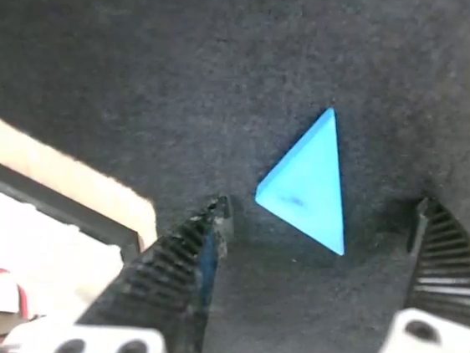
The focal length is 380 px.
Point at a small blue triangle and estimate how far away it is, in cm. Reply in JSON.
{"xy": [299, 191], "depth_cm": 11.0}
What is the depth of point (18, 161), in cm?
12.1
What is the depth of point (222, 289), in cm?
14.1
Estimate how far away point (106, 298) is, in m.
0.086
